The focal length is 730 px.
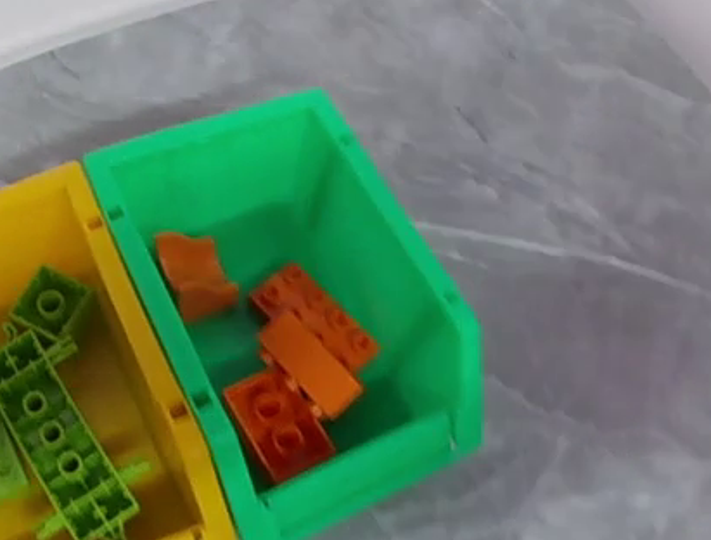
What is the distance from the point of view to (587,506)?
0.351 metres

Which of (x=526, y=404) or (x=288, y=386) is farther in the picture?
(x=526, y=404)

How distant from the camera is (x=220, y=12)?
47.1cm

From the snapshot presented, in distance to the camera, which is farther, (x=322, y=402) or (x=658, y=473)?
(x=658, y=473)

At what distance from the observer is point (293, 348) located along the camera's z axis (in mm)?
314

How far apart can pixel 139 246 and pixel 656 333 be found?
30.4 centimetres

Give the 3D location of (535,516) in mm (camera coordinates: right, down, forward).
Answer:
(91, 123, 343)

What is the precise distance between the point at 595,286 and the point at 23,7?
40.8 centimetres

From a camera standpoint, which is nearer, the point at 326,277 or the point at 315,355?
the point at 315,355

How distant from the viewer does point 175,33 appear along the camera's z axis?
0.454 meters

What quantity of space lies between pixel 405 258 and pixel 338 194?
53 millimetres

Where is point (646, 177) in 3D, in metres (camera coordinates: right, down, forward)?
(0.204, -0.067, 0.478)

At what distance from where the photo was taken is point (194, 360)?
0.867ft

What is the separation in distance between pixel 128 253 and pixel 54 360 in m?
0.070

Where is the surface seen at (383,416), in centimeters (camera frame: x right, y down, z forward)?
(1.4, 7.1, 35.2)

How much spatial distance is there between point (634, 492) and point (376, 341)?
165 mm

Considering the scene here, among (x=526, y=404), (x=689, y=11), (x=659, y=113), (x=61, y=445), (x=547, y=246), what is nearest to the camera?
(x=61, y=445)

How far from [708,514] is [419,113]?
0.305 meters

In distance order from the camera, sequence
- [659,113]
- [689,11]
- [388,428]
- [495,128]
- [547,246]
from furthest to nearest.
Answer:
1. [689,11]
2. [659,113]
3. [495,128]
4. [547,246]
5. [388,428]

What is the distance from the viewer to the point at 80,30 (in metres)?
0.449

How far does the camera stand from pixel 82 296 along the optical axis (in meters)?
0.330

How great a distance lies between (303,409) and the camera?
1.054 feet

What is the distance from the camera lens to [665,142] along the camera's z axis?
50.2cm
